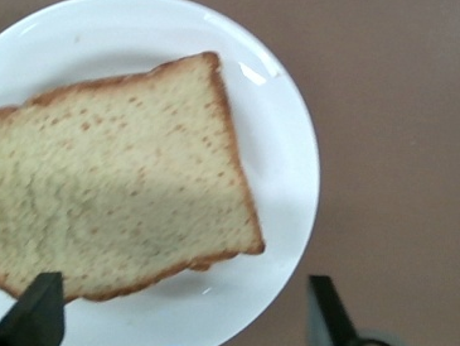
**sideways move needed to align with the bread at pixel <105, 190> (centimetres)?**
4.8 to the left

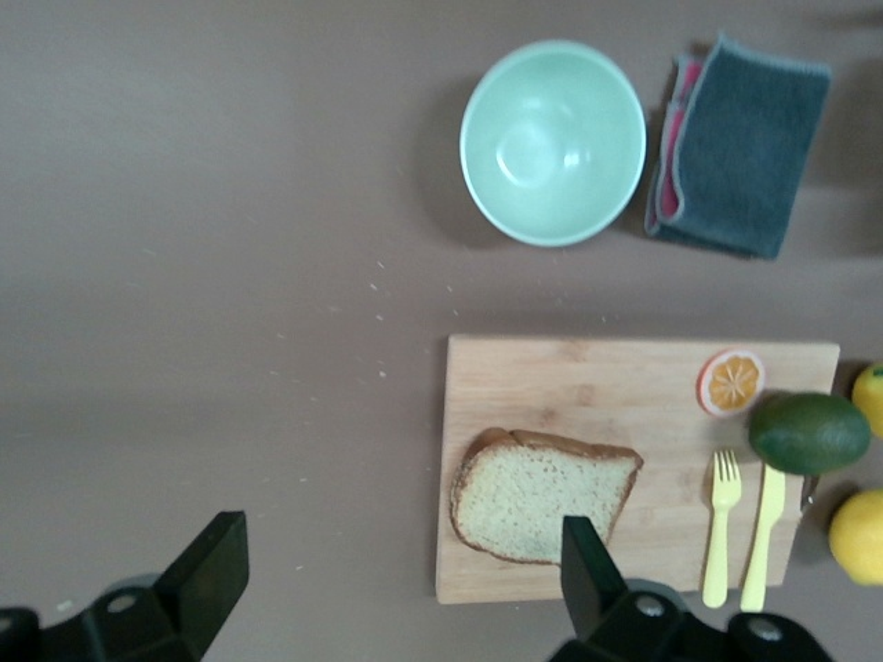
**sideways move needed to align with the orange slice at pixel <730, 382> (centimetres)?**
24.4 to the right

